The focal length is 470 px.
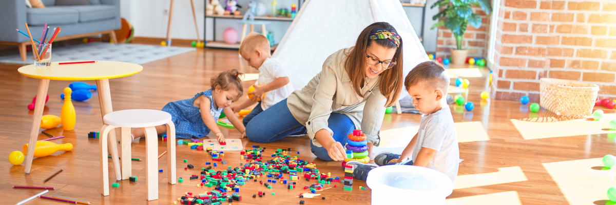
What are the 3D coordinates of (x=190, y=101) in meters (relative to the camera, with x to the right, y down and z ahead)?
(-0.64, -0.01, 2.53)

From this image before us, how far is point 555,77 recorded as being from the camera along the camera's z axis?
3479 millimetres

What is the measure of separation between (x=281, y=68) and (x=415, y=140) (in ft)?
3.48

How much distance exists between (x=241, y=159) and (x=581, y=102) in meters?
2.25

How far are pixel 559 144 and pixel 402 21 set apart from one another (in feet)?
3.60

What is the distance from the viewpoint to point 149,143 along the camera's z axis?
1.57 meters

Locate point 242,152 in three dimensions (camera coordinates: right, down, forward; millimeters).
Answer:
(-310, 237, 2207)

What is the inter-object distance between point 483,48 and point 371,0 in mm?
3463

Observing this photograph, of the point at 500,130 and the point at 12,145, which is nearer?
the point at 12,145

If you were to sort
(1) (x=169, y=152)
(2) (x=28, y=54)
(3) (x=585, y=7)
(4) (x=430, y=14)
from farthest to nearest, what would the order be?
(4) (x=430, y=14) → (2) (x=28, y=54) → (3) (x=585, y=7) → (1) (x=169, y=152)

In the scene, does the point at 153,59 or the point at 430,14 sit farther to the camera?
the point at 430,14

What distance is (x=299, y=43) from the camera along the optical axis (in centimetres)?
318

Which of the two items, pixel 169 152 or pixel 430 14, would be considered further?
pixel 430 14

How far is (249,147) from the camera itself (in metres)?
2.31

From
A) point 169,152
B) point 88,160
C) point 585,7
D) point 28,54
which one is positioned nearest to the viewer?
point 169,152

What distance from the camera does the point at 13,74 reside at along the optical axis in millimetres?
3855

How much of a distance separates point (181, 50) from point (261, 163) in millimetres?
4048

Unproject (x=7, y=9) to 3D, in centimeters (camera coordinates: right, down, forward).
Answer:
(-276, -85, 429)

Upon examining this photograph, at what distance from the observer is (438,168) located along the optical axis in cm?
173

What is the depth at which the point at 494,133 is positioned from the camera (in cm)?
266

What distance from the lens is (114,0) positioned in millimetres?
5820

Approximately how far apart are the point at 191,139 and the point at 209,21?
432 centimetres

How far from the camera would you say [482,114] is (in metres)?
3.11
